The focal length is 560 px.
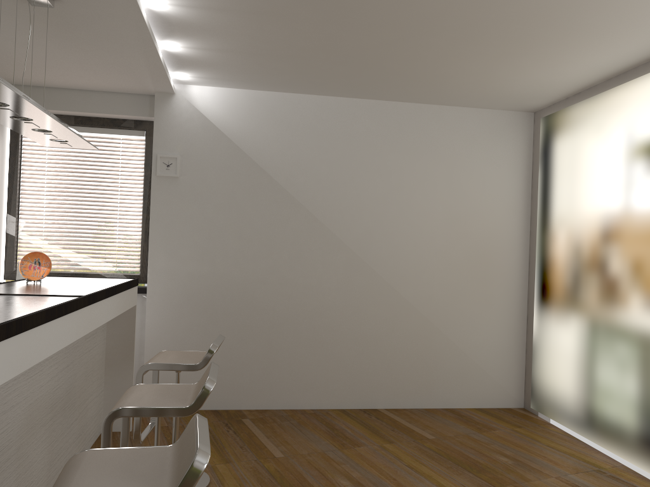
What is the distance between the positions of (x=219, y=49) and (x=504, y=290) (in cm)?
324

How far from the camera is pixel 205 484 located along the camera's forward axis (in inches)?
129

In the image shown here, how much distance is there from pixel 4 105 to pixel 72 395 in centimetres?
172

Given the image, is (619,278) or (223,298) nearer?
(619,278)

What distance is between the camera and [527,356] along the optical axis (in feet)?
17.1

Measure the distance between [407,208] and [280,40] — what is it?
6.56 feet

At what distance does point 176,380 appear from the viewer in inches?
130

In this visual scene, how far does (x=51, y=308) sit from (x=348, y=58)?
8.66ft

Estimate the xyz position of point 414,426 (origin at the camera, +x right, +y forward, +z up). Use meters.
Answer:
(0.73, 4.55, -1.48)

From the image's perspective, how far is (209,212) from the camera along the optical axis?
4790 mm

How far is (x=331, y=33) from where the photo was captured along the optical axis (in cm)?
352

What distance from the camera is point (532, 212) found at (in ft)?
17.1

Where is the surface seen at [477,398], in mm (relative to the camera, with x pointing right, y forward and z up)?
(1393, 5156, -1422)

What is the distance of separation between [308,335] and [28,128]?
2794 millimetres

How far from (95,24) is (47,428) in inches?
89.2

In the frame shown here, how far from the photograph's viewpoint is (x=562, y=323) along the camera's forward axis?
4.63 metres

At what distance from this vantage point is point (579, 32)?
3.35 m

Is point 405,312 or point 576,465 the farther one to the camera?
point 405,312

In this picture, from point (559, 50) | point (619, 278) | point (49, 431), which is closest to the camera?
point (49, 431)

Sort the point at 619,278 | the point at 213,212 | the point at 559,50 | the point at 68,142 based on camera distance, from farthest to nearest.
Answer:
1. the point at 213,212
2. the point at 619,278
3. the point at 559,50
4. the point at 68,142

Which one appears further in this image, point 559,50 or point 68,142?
point 559,50

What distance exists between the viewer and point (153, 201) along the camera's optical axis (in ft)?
15.5

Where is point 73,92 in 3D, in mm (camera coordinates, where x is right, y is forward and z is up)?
(-2110, 4730, 1267)
